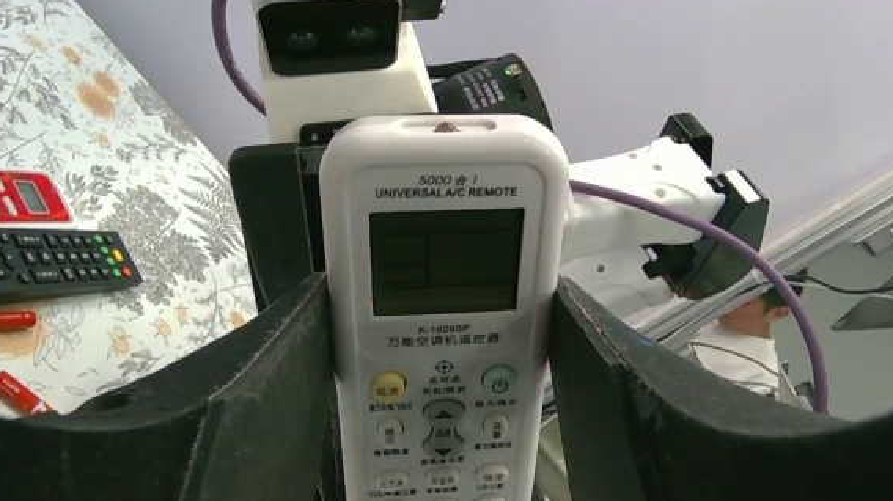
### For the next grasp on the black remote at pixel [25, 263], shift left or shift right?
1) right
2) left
2

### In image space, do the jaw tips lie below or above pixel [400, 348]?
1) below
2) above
2

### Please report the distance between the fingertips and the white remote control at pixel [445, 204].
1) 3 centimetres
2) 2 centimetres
1

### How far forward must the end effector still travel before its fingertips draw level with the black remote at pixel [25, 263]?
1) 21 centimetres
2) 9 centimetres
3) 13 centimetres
3

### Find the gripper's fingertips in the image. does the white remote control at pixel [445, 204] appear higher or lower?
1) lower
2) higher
2

